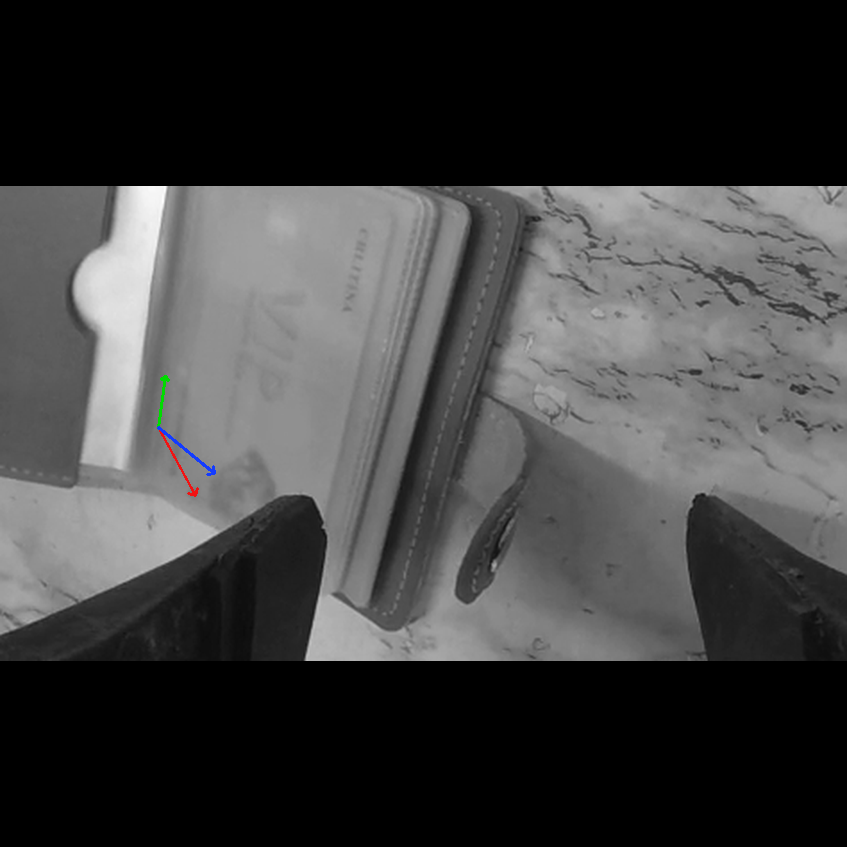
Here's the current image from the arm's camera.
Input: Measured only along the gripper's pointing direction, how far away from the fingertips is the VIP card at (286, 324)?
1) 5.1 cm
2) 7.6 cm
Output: 1
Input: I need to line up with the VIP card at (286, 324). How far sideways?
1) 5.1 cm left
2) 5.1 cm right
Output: 1
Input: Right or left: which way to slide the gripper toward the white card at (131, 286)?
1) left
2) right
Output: 1
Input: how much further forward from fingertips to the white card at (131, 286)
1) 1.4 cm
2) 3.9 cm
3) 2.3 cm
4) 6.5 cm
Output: 4
